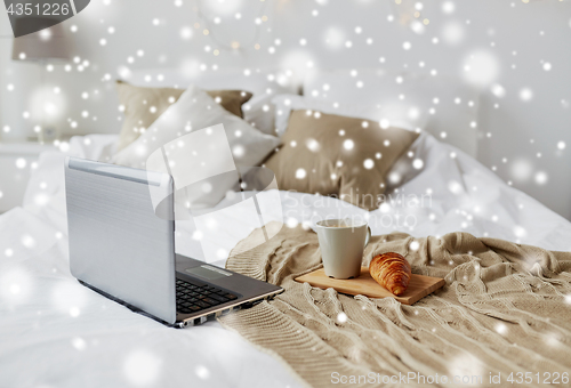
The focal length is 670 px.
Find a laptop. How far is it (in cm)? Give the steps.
Position in the image: (143, 248)
Opposite edges: (65, 179), (223, 314)
Size in pixels = √((223 - 65)² + (314 - 179)²) = 208 px
Physical size ≈ 39.0 cm
Depth = focal length × physical size / size in pixels = 670 × 39.0 / 208 = 125.6 cm
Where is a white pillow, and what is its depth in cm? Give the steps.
Position in the image: (411, 91)
Opposite edges: (308, 78), (475, 116)
Size in pixels = √((475 - 308)² + (116 - 78)²) = 171 px
Physical size ≈ 64.8 cm
Depth = focal length × physical size / size in pixels = 670 × 64.8 / 171 = 253.9 cm
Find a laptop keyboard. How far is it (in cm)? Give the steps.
Position in the image: (199, 297)
Opposite edges: (176, 297), (236, 297)
Size in pixels = 236 - 176 = 60 px
Physical size ≈ 11.5 cm
Depth = focal length × physical size / size in pixels = 670 × 11.5 / 60 = 128.4 cm
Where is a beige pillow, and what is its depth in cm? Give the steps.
Position in the image: (338, 156)
Opposite edges: (270, 156), (397, 158)
Size in pixels = √((397 - 270)² + (158 - 156)²) = 127 px
Physical size ≈ 41.2 cm
Depth = focal length × physical size / size in pixels = 670 × 41.2 / 127 = 217.4 cm
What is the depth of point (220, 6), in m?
2.953
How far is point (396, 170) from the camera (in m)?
2.226
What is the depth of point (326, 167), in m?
2.133
